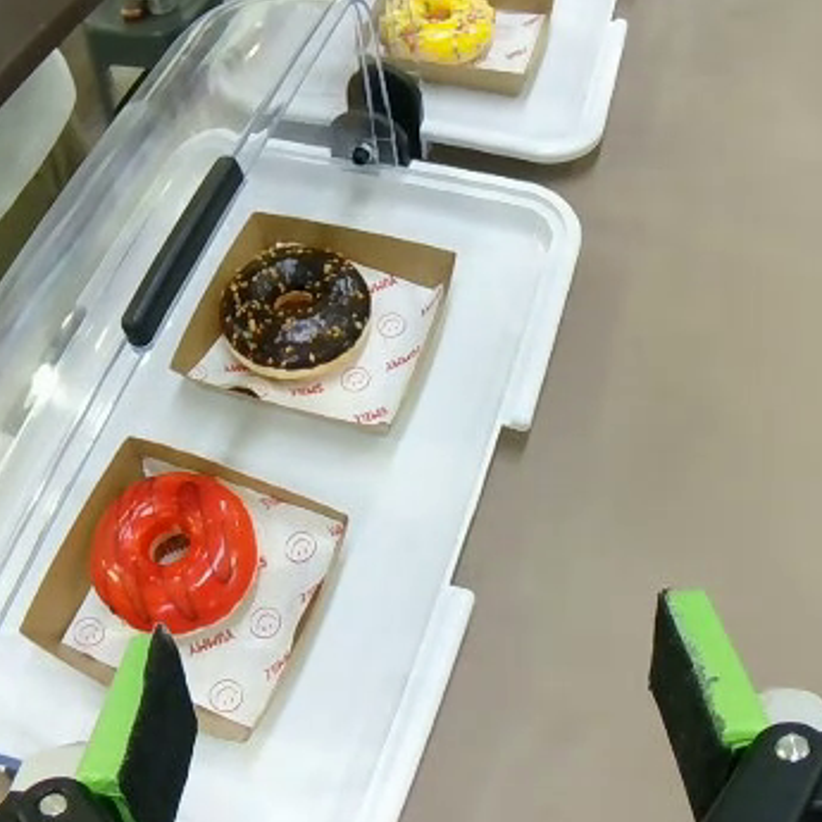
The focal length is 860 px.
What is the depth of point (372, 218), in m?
0.579
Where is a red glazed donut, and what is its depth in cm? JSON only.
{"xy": [187, 594], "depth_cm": 43.0}
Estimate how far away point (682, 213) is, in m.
0.571
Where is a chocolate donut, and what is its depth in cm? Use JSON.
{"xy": [299, 301], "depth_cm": 52.7}
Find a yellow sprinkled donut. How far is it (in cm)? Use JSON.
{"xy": [441, 22], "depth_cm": 65.4}
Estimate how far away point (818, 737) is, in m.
0.090
